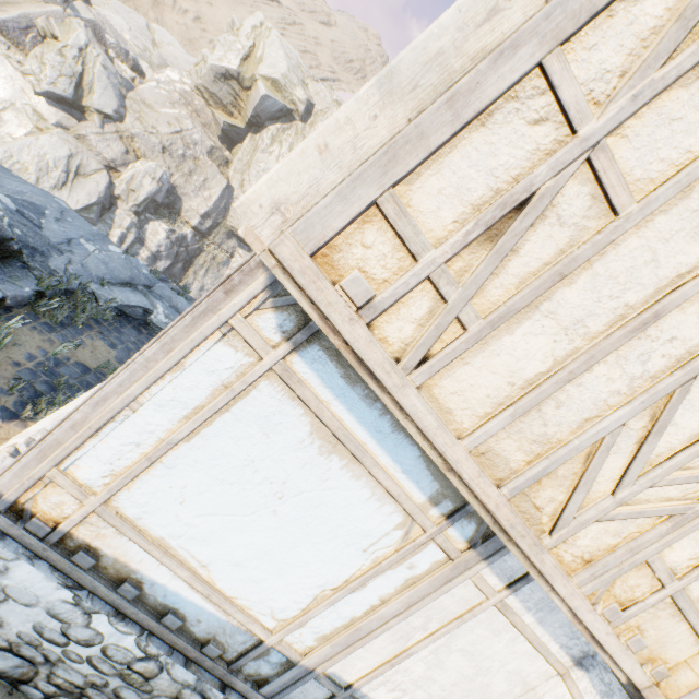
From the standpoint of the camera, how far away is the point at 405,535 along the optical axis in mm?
2961

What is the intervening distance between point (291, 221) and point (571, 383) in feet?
5.82

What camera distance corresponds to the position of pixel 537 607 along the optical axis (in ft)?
10.9

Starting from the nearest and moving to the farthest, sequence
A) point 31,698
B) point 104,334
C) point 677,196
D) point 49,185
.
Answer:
1. point 677,196
2. point 31,698
3. point 104,334
4. point 49,185

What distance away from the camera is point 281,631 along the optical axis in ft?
10.3

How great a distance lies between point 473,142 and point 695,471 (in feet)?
7.97

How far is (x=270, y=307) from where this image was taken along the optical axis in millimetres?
2342

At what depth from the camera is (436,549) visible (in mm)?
3027

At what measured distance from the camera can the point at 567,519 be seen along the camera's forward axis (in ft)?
7.30

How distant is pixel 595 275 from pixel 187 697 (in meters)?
4.53

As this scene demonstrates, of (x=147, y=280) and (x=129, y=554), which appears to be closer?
(x=129, y=554)

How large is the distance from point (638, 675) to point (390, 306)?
11.5 feet

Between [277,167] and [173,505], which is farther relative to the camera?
[173,505]

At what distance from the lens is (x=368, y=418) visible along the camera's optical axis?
2.62m

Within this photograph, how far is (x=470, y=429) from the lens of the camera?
203 cm

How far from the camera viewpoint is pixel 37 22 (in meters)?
21.7

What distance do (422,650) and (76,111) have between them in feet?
108

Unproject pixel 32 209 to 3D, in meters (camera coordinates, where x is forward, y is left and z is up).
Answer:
(6.51, 5.91, 2.61)

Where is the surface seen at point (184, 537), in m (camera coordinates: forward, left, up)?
(2.82, 1.34, -1.52)

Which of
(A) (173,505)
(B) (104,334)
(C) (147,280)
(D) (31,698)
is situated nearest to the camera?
(A) (173,505)

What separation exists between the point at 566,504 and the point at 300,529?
1.95 metres

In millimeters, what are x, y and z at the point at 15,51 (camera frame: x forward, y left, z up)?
(20812, 19869, 17723)

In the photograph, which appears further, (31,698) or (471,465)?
(31,698)
